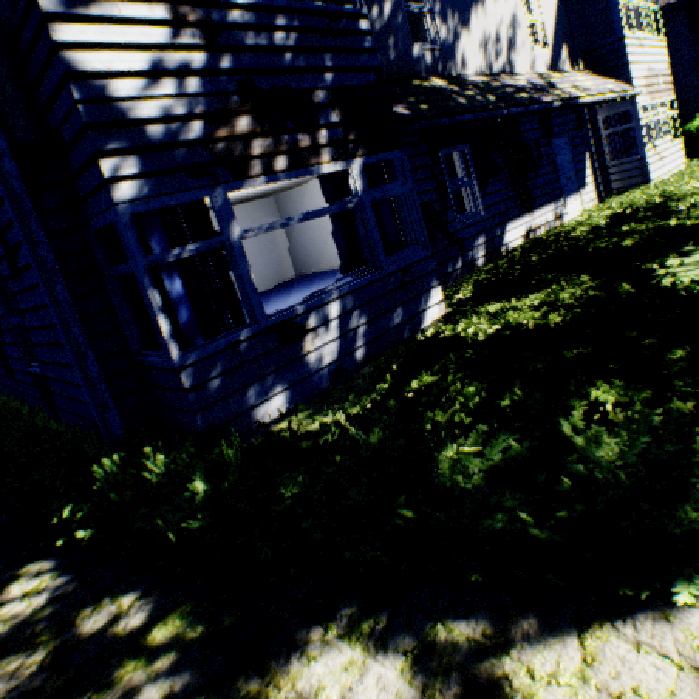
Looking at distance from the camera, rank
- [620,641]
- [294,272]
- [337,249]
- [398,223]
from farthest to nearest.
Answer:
[294,272] → [337,249] → [398,223] → [620,641]

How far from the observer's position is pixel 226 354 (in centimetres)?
527

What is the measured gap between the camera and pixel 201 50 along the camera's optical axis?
4.96 metres

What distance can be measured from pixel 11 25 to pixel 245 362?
4107 millimetres

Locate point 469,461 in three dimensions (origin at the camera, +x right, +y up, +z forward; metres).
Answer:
(0.80, -0.72, 3.32)

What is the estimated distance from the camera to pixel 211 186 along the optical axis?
16.7 ft

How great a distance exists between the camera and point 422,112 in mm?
7219

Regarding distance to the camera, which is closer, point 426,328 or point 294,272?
point 426,328

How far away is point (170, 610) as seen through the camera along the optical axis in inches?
159

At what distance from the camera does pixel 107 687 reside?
353cm

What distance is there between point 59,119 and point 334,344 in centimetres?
369

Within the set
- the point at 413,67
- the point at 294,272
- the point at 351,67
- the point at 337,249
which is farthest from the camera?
the point at 294,272

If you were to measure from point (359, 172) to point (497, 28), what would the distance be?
7.42 metres

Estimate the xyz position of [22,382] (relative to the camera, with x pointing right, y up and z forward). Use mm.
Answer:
(-5568, -501, 8949)

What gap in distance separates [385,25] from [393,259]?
4509 mm

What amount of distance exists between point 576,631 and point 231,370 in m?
3.76

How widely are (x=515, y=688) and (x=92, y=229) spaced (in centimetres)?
526

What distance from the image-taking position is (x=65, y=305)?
5.22 meters

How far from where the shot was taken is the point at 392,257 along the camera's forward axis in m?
7.45

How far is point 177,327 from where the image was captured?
532 cm

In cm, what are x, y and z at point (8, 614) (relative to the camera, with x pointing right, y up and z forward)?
(-287, -220, 468)

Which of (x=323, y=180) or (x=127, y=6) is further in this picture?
(x=323, y=180)

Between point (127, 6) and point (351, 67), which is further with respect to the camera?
point (351, 67)
